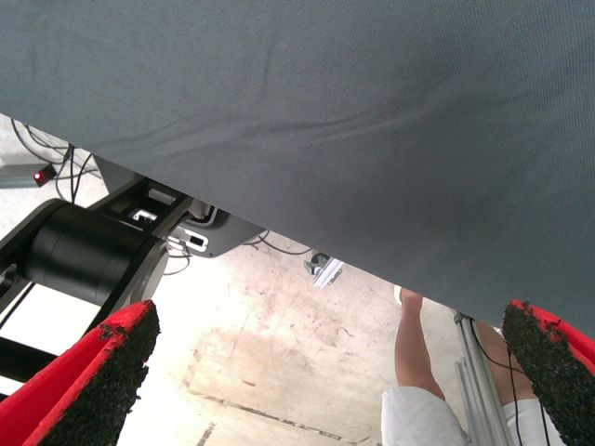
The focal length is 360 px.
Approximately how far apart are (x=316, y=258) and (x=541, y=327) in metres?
1.308

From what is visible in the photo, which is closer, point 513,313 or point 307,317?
point 513,313

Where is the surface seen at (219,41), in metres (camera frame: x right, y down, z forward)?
(-0.038, -0.090, 0.170)

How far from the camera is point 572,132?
17.2 centimetres

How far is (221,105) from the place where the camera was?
0.618 feet

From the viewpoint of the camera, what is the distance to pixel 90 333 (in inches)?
3.03

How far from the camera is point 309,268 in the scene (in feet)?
4.556

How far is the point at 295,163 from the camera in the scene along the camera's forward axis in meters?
0.203

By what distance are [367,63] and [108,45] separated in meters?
0.129

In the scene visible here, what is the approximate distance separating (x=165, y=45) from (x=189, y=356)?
210.0cm

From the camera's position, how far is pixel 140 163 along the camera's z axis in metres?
0.216

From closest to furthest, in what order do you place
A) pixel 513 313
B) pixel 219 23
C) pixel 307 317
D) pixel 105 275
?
pixel 513 313 → pixel 219 23 → pixel 105 275 → pixel 307 317

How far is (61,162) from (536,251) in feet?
5.317

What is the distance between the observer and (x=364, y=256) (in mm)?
235

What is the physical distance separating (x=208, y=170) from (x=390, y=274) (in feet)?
0.445

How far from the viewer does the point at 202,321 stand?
1.812m

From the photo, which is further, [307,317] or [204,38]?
[307,317]

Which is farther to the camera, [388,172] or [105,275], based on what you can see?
[105,275]

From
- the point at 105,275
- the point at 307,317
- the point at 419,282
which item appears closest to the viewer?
the point at 419,282

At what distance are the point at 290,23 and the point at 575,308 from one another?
0.250m

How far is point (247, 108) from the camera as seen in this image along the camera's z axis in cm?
18.8

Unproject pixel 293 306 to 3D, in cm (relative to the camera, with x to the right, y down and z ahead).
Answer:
(-3.1, 35.2, 166.0)

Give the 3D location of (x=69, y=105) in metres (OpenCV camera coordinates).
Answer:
(-0.130, -0.070, 0.199)
